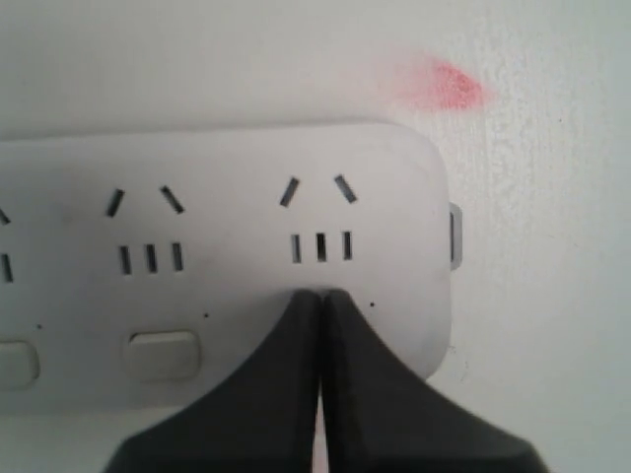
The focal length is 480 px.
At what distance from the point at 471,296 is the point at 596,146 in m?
0.049

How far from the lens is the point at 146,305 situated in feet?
0.384

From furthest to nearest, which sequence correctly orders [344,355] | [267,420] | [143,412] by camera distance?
[143,412] → [344,355] → [267,420]

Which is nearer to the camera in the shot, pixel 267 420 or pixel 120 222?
pixel 267 420

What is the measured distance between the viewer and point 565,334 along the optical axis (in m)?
0.135

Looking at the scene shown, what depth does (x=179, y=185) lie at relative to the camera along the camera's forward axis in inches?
4.38

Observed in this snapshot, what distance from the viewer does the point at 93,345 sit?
119mm

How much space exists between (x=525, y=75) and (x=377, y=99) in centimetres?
3.6

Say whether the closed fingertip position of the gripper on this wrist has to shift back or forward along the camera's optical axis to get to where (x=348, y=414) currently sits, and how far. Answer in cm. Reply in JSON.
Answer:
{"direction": "back", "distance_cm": 5.5}

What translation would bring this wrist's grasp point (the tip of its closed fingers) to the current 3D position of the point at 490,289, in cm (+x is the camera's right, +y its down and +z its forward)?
(4.6, -1.3, 1.1)

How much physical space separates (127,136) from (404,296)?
0.246ft

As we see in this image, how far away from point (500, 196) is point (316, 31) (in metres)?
0.061

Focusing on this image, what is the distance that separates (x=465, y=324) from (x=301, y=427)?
85 millimetres

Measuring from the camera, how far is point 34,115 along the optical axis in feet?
0.381

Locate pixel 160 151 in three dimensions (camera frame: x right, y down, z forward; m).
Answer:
(-0.035, -0.014, 0.110)

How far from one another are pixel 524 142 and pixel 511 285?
0.038m

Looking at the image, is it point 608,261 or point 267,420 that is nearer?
point 267,420

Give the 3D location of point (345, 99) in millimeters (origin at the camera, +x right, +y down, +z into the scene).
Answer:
(8, -28, 117)

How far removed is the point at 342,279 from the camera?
0.386ft

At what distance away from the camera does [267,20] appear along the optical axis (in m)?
0.112

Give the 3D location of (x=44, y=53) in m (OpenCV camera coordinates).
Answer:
(-0.062, -0.037, 0.113)

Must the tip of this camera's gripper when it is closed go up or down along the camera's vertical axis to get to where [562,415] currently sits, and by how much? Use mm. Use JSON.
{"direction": "down", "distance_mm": 25}

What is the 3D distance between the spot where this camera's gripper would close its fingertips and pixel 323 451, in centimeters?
3.9

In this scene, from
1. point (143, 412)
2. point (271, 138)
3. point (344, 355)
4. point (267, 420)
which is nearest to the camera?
point (267, 420)

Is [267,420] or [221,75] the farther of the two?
[221,75]

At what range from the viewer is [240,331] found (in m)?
0.119

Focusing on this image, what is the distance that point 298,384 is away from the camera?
0.245 feet
